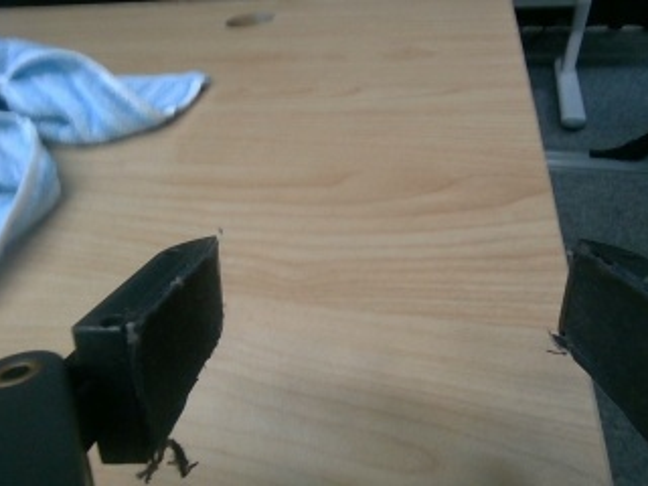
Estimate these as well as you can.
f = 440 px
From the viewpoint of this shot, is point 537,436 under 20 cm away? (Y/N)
Y
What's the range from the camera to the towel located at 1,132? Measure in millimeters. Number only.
267
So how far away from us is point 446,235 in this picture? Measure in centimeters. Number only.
18.1
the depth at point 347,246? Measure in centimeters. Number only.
18.3
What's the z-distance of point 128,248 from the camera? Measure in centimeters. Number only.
20.0
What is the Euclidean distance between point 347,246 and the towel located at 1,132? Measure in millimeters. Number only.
226
